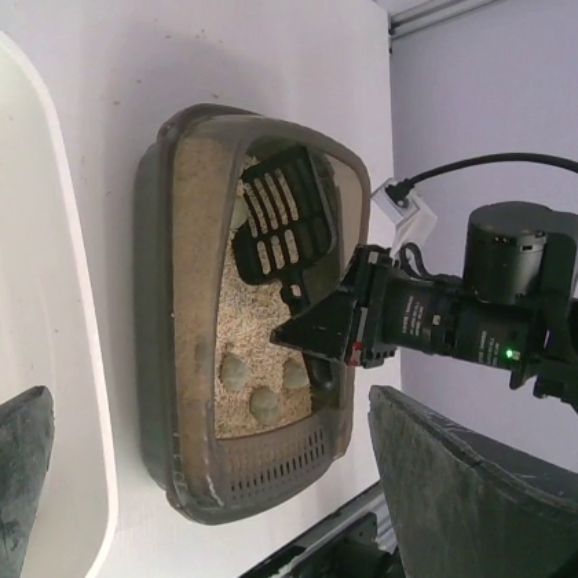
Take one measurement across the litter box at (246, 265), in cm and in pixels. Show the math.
True span ≈ 32.7 cm
Endpoints: (225, 522), (259, 116)
Span in pixels = √((259 − 225)² + (522 − 116)²) = 407 px
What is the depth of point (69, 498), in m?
0.37
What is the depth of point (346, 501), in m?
0.73
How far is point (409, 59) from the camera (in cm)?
87.5
